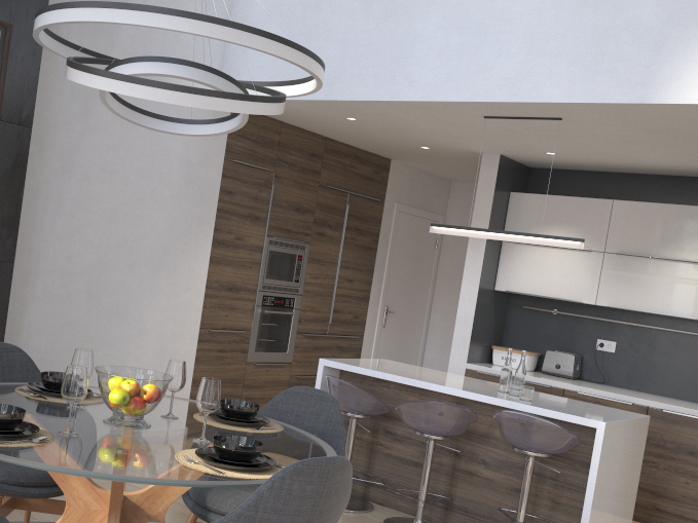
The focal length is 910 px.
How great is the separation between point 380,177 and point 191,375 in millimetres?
2796

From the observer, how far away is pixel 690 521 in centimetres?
626

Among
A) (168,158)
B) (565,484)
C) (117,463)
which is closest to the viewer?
(117,463)

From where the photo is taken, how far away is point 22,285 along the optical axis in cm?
528

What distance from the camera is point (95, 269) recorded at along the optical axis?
573 cm

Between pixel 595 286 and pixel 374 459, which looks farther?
pixel 595 286

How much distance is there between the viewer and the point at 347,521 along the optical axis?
205 inches

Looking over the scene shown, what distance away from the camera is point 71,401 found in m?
2.82

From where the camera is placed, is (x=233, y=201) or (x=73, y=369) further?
(x=233, y=201)

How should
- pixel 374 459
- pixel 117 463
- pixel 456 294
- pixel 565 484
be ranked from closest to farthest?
1. pixel 117 463
2. pixel 565 484
3. pixel 374 459
4. pixel 456 294

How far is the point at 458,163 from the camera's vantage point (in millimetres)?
8142

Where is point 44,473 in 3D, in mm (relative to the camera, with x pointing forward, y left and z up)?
(3483, 1200, -835)

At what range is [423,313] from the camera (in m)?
9.35

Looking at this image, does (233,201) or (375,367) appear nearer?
(375,367)

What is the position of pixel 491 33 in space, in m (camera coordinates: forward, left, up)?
(5.37, -0.81, 1.30)

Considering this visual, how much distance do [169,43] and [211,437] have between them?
11.9ft

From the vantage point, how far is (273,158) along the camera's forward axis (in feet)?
23.3

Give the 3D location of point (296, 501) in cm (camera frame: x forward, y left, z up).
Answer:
(251, 15, -67)

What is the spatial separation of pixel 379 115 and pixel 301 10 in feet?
2.84

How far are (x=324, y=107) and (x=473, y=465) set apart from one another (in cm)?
257

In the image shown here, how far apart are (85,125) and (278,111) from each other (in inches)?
111

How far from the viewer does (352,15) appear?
19.4ft

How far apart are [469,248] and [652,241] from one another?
4.40ft
